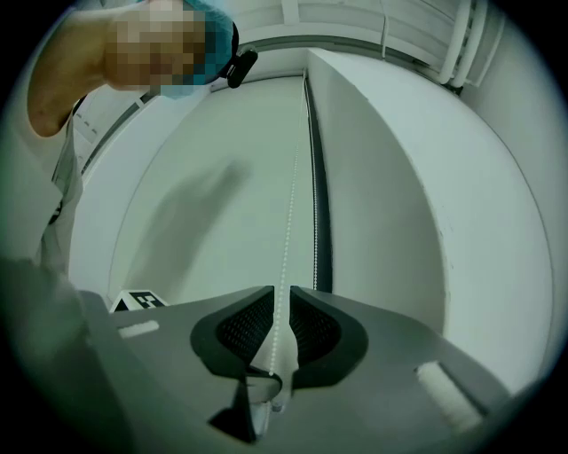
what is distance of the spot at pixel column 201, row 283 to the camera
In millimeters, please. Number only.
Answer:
246
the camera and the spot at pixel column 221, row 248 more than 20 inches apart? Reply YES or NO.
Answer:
NO
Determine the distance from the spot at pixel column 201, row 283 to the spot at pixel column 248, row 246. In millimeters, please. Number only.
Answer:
132
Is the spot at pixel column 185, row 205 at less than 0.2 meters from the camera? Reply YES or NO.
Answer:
NO
